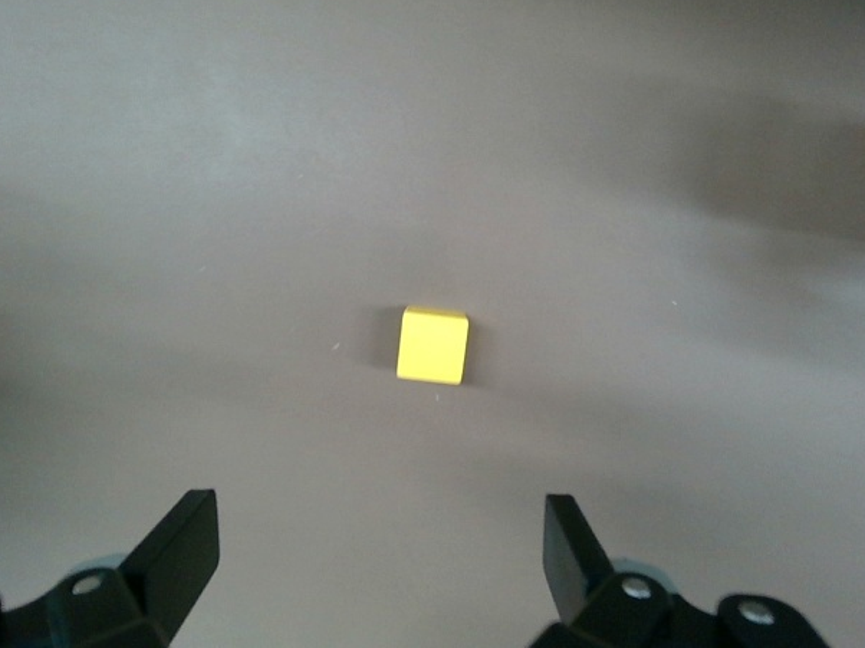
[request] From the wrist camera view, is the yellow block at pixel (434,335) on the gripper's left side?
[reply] No
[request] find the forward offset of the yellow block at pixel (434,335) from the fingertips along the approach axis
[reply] 0.262 metres
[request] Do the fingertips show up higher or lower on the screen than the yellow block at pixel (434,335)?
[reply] Lower
